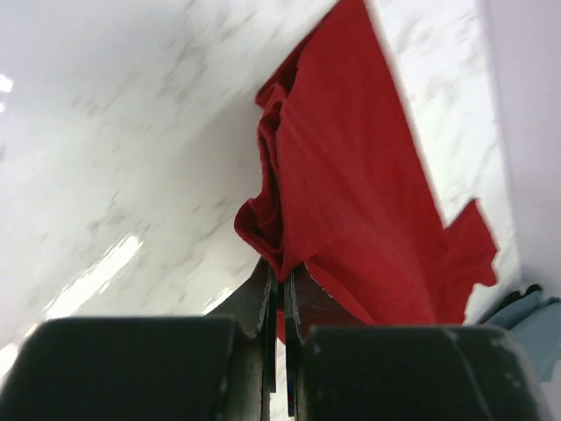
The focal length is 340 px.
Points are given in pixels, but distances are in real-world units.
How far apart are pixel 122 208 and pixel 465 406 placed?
0.268 m

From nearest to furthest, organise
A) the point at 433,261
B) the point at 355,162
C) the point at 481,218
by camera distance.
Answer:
the point at 355,162 < the point at 433,261 < the point at 481,218

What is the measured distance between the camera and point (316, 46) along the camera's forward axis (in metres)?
0.313

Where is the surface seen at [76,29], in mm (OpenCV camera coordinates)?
(-133, -117, 216)

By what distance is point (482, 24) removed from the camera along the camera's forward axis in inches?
18.09

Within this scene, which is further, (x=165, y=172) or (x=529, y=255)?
(x=529, y=255)

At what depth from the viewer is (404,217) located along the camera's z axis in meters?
0.446

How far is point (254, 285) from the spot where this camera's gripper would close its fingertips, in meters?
0.051

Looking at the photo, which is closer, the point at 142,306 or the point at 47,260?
the point at 47,260

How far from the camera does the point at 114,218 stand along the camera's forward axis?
256 mm

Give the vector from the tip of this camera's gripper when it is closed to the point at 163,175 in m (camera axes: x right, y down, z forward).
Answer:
(-0.094, -0.047, 0.120)

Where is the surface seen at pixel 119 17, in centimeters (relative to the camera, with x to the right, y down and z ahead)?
(-11.1, -13.1, 22.8)

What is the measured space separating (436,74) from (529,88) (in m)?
0.154

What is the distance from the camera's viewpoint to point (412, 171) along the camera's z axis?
1.436 feet

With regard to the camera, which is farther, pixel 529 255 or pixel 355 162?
pixel 529 255

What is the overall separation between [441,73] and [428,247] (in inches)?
9.42

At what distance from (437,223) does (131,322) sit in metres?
0.519

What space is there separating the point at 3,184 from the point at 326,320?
9.26 inches

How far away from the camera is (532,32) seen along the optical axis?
0.428m

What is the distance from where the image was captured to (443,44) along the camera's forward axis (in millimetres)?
435

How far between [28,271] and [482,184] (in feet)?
2.060

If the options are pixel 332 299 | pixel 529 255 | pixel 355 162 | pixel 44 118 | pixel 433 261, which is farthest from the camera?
pixel 529 255

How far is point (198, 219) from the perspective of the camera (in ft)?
0.969

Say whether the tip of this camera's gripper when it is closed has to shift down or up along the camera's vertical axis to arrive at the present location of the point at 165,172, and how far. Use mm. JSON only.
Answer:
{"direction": "up", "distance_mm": 50}

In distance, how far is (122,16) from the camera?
229 millimetres

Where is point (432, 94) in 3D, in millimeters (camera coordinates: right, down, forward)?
(192, -154, 445)

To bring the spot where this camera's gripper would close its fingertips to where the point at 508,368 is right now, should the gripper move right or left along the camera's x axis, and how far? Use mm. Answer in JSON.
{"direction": "right", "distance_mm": 22}
